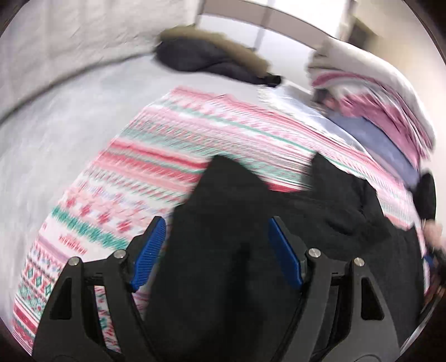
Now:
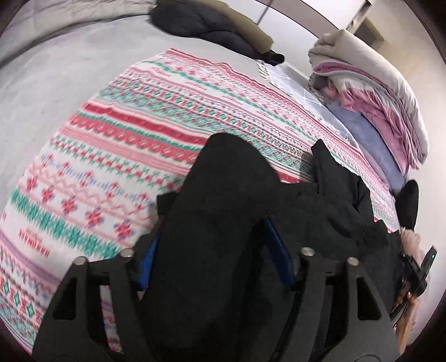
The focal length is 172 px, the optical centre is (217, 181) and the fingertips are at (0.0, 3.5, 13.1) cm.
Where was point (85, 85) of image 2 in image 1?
[107, 127]
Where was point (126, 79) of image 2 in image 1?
[140, 121]
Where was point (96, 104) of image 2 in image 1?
[119, 142]
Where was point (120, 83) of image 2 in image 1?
[135, 124]
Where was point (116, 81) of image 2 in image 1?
[132, 122]
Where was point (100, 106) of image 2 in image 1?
[122, 144]
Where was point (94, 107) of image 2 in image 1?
[117, 145]
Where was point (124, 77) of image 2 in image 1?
[138, 119]
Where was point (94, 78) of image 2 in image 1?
[113, 122]
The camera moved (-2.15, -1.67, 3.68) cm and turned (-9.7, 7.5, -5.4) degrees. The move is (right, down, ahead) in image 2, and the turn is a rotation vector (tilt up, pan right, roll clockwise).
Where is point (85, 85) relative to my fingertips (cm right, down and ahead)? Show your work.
Same point in image 1: (107, 127)
Lens distortion: too large to triangulate
Depth ~ 16.0 cm
Right of the camera ~ -18.5 cm
Down from the camera ~ -13.4 cm
Offset = (right, down, depth) - fingertips = (-18.5, -13.4, 16.0) - (0.0, 3.5, 13.1) = (-18.5, -16.9, 2.9) cm
Between the fingers? no
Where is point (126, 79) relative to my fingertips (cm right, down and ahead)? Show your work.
Same point in image 1: (140, 121)
Lens distortion: too large to triangulate
Depth ~ 19.4 cm
Right of the camera ~ -13.4 cm
Down from the camera ~ -15.0 cm
Offset = (right, down, depth) - fingertips = (-13.4, -15.0, 19.4) - (0.0, 3.5, 13.1) = (-13.4, -18.5, 6.3) cm
Between the fingers? no
